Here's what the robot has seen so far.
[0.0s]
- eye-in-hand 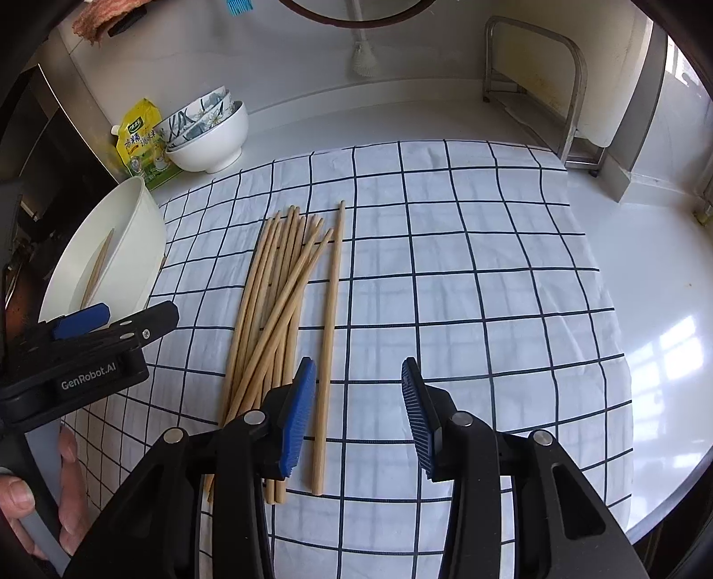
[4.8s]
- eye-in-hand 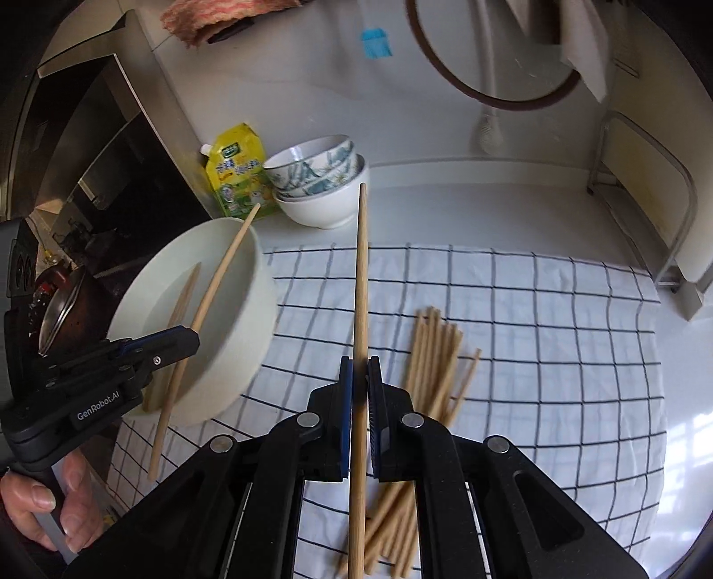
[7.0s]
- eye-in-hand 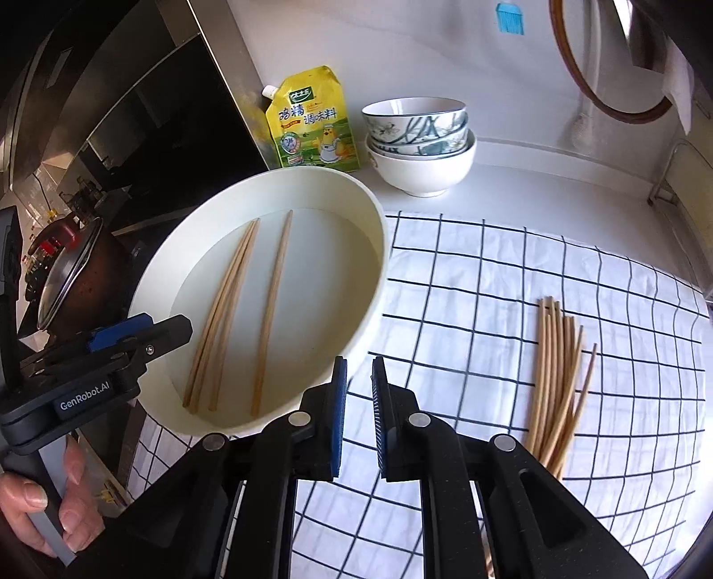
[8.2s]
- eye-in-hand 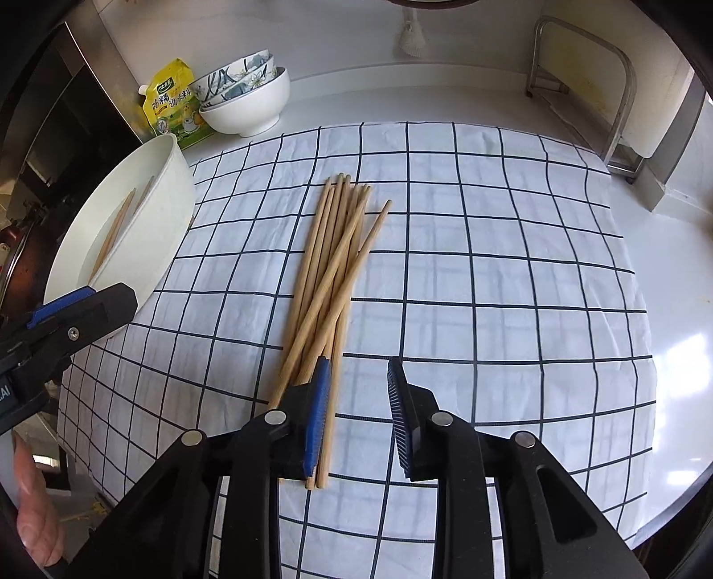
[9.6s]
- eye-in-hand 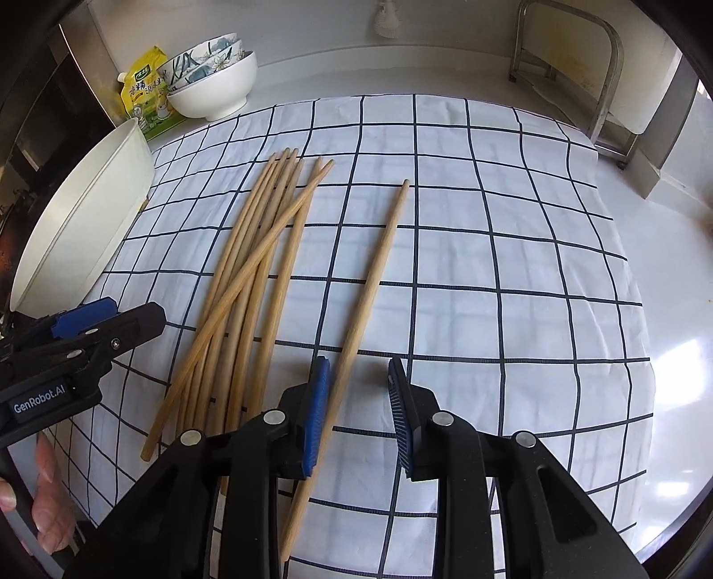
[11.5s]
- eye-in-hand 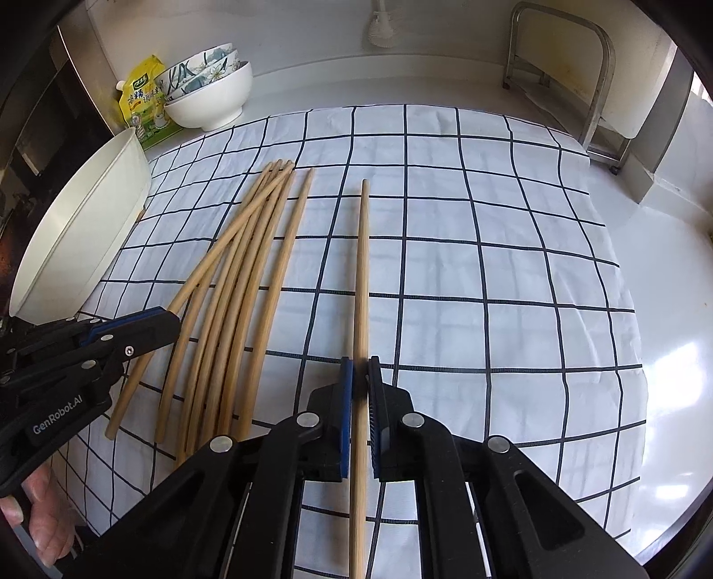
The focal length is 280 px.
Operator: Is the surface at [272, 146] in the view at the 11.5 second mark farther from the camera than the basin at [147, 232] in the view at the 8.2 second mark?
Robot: yep
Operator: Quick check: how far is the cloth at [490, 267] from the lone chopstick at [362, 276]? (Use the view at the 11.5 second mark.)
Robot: about 0.077 metres
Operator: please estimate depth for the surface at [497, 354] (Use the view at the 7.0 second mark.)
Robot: about 0.211 metres
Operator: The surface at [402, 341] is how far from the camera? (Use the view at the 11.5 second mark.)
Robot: about 0.138 metres
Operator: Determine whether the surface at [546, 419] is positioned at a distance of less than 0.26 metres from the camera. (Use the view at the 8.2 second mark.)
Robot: yep
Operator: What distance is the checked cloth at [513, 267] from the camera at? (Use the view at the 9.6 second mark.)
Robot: about 0.141 metres
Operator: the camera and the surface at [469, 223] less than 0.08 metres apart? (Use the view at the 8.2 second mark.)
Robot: nope
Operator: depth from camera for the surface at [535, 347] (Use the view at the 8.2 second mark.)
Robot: about 0.152 metres
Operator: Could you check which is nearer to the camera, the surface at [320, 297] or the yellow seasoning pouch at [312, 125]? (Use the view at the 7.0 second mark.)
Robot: the surface at [320, 297]
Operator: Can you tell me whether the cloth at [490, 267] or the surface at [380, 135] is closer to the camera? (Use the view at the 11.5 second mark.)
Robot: the cloth at [490, 267]
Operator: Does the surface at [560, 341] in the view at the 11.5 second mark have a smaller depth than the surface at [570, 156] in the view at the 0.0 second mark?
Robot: yep
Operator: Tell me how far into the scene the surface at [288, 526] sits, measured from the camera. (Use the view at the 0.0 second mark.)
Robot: about 0.133 metres
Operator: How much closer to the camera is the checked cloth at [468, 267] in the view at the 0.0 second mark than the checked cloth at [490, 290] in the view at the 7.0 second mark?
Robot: 0.046 metres
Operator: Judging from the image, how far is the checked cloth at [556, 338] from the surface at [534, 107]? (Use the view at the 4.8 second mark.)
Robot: about 0.267 metres
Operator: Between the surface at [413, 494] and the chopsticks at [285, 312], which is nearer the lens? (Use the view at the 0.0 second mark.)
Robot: the surface at [413, 494]
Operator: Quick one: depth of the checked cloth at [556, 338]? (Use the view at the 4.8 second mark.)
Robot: about 0.216 metres
